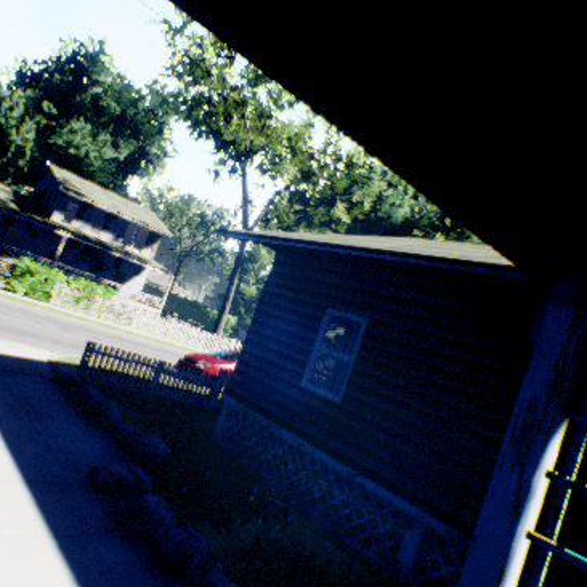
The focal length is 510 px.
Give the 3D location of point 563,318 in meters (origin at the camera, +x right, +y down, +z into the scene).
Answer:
(1.59, 0.14, 3.28)

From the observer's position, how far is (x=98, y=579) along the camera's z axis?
4.74 m

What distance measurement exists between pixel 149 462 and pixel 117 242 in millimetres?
40723

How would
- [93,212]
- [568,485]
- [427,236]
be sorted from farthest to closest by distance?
[427,236] → [93,212] → [568,485]

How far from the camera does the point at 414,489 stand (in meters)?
7.86

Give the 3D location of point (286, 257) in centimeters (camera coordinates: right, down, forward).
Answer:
(-22, -81, 1142)

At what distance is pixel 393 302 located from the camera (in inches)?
359

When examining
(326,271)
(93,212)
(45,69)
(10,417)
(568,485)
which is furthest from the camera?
(45,69)

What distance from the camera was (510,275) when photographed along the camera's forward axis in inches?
258

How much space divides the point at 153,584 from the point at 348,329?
30.4ft

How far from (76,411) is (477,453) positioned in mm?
7080

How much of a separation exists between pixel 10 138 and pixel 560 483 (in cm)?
6400

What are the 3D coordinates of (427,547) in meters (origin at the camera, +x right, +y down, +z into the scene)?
(2.39, 4.66, 9.87)

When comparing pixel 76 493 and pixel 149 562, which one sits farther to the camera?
pixel 76 493

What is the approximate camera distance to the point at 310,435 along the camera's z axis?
946cm

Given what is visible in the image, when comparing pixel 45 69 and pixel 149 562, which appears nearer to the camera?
pixel 149 562

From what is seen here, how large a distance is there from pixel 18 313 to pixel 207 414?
33.6 ft

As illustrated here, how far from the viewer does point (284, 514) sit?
8481mm

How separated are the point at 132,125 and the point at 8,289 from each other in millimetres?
41175

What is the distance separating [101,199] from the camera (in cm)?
4437

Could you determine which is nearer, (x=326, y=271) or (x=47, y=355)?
(x=326, y=271)

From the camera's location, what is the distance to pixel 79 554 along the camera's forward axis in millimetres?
5014

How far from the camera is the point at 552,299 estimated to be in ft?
11.0
